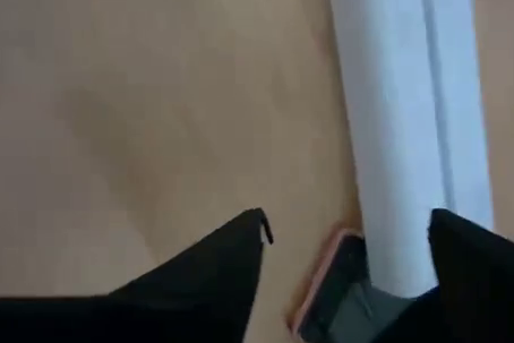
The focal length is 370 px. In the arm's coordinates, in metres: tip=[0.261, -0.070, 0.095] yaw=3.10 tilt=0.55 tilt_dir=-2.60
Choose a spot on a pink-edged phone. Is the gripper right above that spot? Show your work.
Pink-edged phone: pixel (336, 298)
Where the gripper would land: (242, 185)
Gap right in the picture: about 0.058 m
Gap up in the picture: about -0.072 m
Picture right, in the arm's axes = (cos(yaw), sin(yaw)) = (cos(3.10), sin(3.10)) = (-0.999, 0.042)
Picture up, in the arm's axes = (-sin(yaw), cos(yaw)) = (-0.042, -0.999)
Move = gap right * picture right + gap up * picture up = 0.058 * (-0.999, 0.042) + (-0.072) * (-0.042, -0.999) = (-0.055, 0.074) m
Target = tip + move = (0.261, -0.070) + (-0.055, 0.074) = (0.206, 0.004) m
Distance to move = sqrt((-0.055)^2 + 0.074^2) = 0.092 m
Lined up (within 0.02 m)? 0.092 >= 0.02, so no
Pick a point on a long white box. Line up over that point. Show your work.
Long white box: pixel (416, 127)
Where the gripper would land: (242, 185)
Gap right in the picture: about 0.090 m
Gap up in the picture: about 0.033 m
Picture right, in the arm's axes = (cos(yaw), sin(yaw)) = (cos(3.10), sin(3.10)) = (-0.999, 0.042)
Picture up, in the arm's axes = (-sin(yaw), cos(yaw)) = (-0.042, -0.999)
Move = gap right * picture right + gap up * picture up = 0.090 * (-0.999, 0.042) + 0.033 * (-0.042, -0.999) = (-0.091, -0.029) m
Target = tip + move = (0.261, -0.070) + (-0.091, -0.029) = (0.170, -0.099) m
Distance to move = sqrt((-0.091)^2 + (-0.029)^2) = 0.096 m
Already lined up (within 0.02 m)? 0.096 >= 0.02, so no
